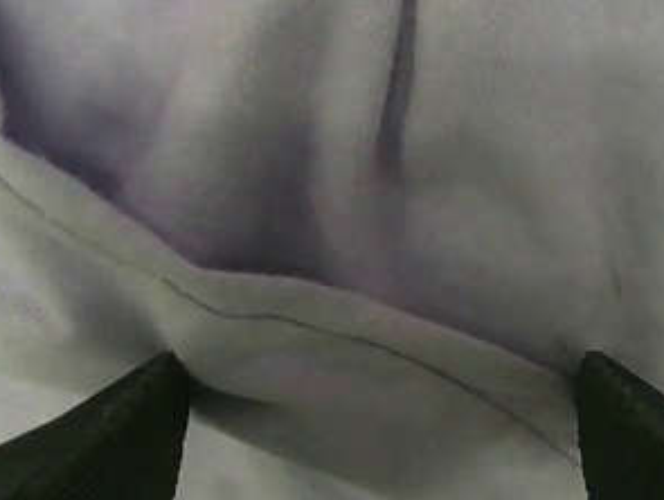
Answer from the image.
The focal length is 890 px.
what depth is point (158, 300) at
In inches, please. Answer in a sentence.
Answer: Point (158, 300) has a depth from the camera of 5.7 inches.
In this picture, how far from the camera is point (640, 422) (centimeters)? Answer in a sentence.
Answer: From the lens, point (640, 422) is about 11.0 centimeters away.
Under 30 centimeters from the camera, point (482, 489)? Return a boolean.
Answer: true
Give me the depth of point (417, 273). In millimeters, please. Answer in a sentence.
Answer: The camera sees point (417, 273) at a depth of 141 millimeters.
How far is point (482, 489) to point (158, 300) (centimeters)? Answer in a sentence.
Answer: Going straight from point (482, 489) to point (158, 300) covers 6.4 centimeters.
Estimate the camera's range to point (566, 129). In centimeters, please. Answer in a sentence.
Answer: The z-distance from the camera to point (566, 129) is 12.7 centimeters.
